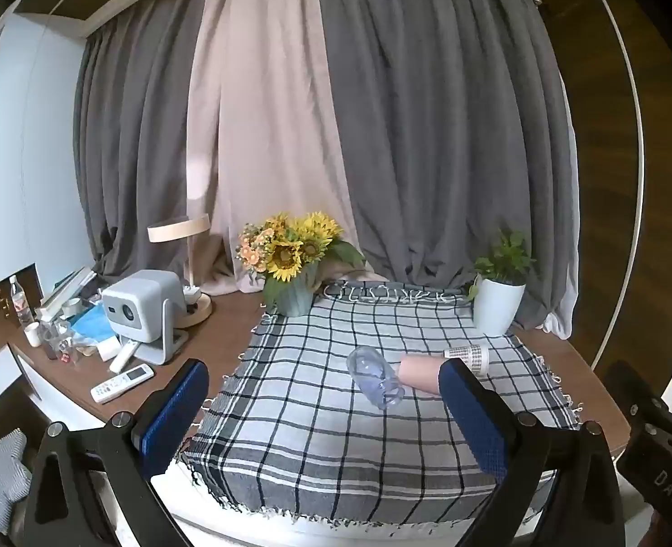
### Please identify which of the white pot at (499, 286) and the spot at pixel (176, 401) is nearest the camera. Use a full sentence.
Looking at the white pot at (499, 286) and the spot at pixel (176, 401), what sits nearer the lens is the spot at pixel (176, 401).

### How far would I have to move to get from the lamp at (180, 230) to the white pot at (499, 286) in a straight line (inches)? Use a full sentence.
The direct distance between the lamp at (180, 230) and the white pot at (499, 286) works out to 31.1 in.

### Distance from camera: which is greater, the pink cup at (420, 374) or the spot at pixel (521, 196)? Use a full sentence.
Of the pink cup at (420, 374) and the spot at pixel (521, 196), the one with the larger depth is the spot at pixel (521, 196).

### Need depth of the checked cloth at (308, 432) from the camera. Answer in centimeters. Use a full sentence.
From where the picture was taken, the checked cloth at (308, 432) is about 39.8 cm away.

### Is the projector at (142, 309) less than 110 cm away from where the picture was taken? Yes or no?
Yes.

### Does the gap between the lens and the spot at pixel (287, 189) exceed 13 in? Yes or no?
Yes.

